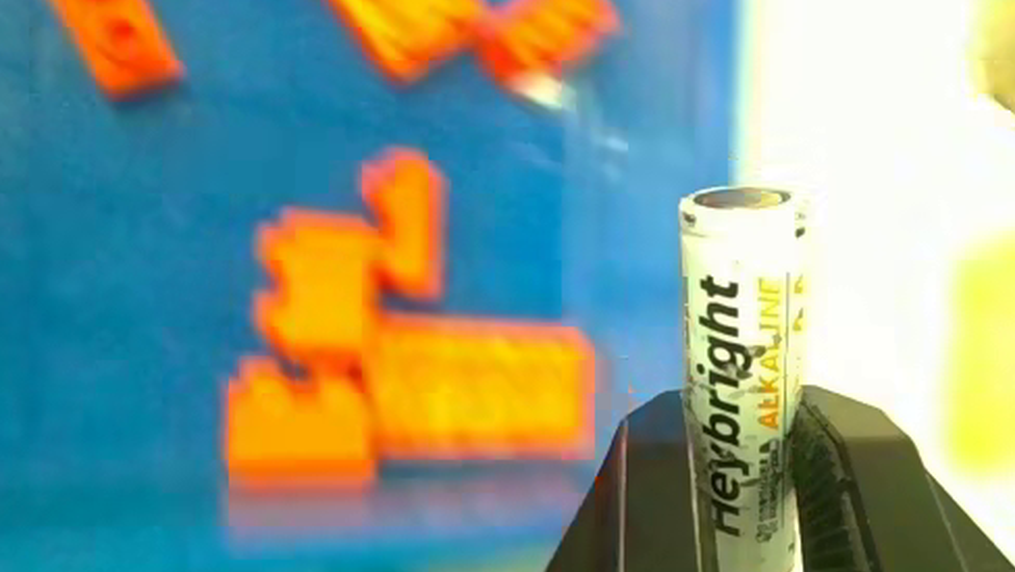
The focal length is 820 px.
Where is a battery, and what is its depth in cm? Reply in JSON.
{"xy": [743, 383], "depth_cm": 8.7}
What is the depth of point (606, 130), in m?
0.238
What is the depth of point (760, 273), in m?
0.081
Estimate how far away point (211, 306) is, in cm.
18.2
